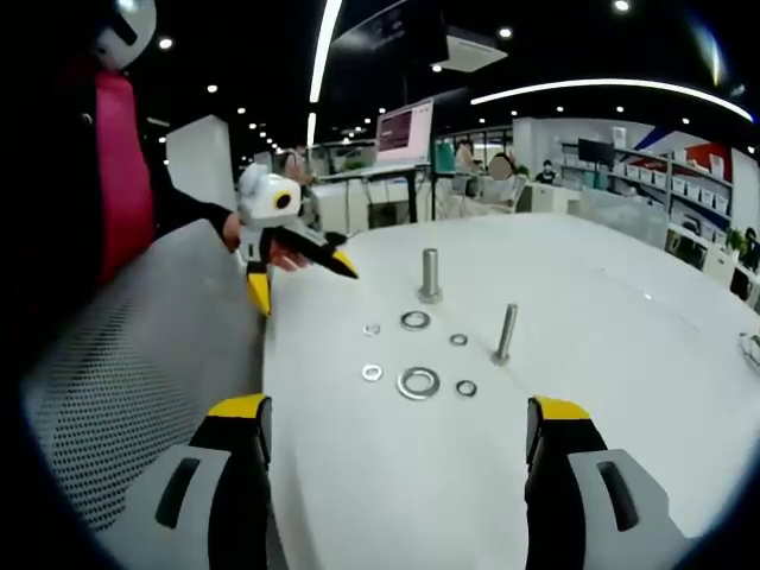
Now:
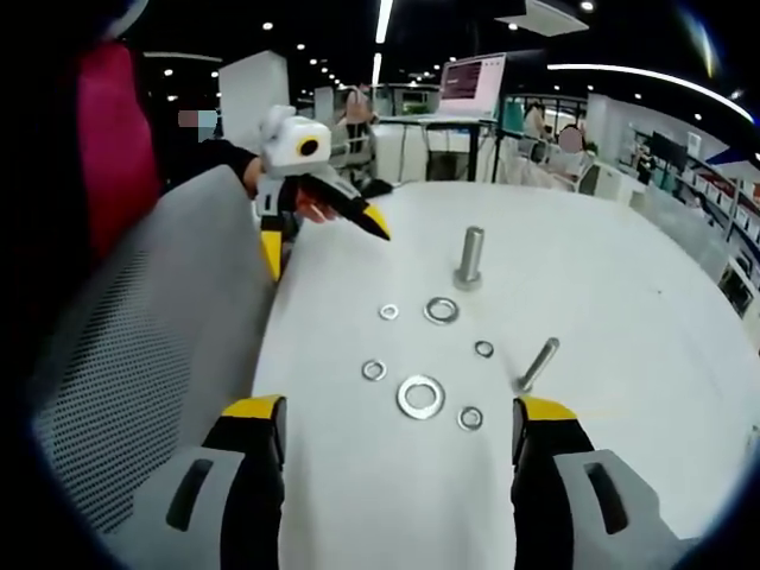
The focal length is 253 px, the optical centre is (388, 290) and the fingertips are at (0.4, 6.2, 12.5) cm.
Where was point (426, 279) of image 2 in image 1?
[396, 300]
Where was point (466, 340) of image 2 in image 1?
[442, 336]
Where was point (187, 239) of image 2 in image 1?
[183, 279]
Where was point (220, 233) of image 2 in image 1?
[207, 278]
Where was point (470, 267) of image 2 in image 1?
[432, 283]
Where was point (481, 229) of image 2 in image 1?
[435, 249]
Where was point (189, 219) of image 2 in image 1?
[183, 262]
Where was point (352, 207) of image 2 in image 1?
[321, 253]
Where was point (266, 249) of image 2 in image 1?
[255, 289]
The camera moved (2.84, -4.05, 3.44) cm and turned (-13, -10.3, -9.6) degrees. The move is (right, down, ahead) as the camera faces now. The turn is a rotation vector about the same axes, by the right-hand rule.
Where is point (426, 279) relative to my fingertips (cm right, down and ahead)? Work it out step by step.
In image 1: (396, 300)
Lens distortion: small
Without the rotation = (396, 300) rotated by (13, 10.3, 9.6) degrees = (446, 247)
Parallax in y = 247 − 279 = -32 px
Pixels from centre = 247 − 290 = -43 px
Depth = (focal length × move down − pixels from centre × move ahead) ÷ parallax = (253 × (-4.05) − (-43) × 3.44) ÷ (-32) = (-1024.65 − (-147.92)) ÷ (-32) = -876.73 ÷ (-32) = 27.4 cm
Right of the camera = (x − centre x) × depth ÷ focal length = (426 − 388) × 27.4 ÷ 253 = 4.1 cm
Down from the camera = (y − centre y) × depth ÷ focal length = (279 − 290) × 27.4 ÷ 253 = -1.2 cm
From the fingertips = (right, down, depth) − fingertips = (4.1, -1.2, 27.4) − (0.4, 6.2, 12.5) = (3.7, -7.4, 14.9) cm
Would the fingertips close on that exact spot? no
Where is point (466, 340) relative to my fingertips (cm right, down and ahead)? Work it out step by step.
In image 1: (442, 336)
Lens distortion: small
Without the rotation = (442, 336) rotated by (13, 10.3, 9.6) degrees = (486, 292)
Parallax in y = 292 − 340 = -48 px
Pixels from centre = 292 − 290 = 2 px
Depth = (focal length × move down − pixels from centre × move ahead) ÷ parallax = (253 × (-4.05) − 2 × 3.44) ÷ (-48) = (-1024.65 − 6.88) ÷ (-48) = -1031.53 ÷ (-48) = 21.5 cm
Right of the camera ≈ 6.9 cm
Down from the camera ≈ 4.4 cm
From the fingertips = (right, down, depth) − fingertips = (6.9, 4.4, 21.5) − (0.4, 6.2, 12.5) = (6.5, -1.8, 9.0) cm
Would the fingertips close on that exact spot? no
